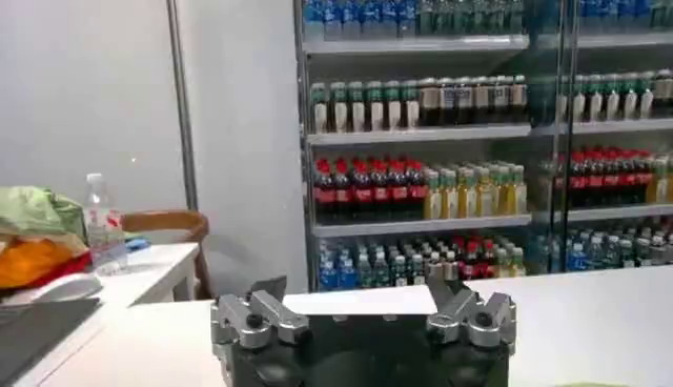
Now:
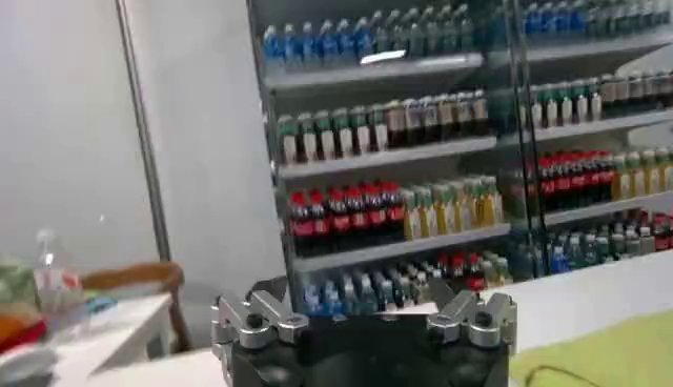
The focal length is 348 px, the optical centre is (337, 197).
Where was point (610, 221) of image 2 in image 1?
[638, 224]
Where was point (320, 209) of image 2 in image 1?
[343, 179]
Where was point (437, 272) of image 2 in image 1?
[451, 253]
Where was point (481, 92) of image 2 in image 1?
[522, 77]
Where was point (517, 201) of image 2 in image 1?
[543, 193]
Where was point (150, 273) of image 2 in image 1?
[179, 221]
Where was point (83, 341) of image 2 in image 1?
[122, 275]
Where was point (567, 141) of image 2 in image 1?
[607, 137]
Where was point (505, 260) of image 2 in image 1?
[521, 250]
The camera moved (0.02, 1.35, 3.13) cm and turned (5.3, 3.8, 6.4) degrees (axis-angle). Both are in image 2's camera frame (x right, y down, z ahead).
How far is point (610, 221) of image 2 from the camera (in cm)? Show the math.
In image 1: (638, 224)
Lens distortion: small
Without the rotation = (638, 224) rotated by (-5.3, -3.8, -6.4) degrees = (604, 223)
Disparity in x = 604 − 610 = -6 px, too small to triangulate
Depth ≈ 171.8 cm
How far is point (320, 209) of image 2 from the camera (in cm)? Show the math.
In image 1: (343, 179)
Lens distortion: small
Without the rotation = (343, 179) rotated by (-5.3, -3.8, -6.4) degrees = (320, 212)
Disparity in y = 212 − 209 = 3 px, too small to triangulate
Depth ≈ 134.1 cm
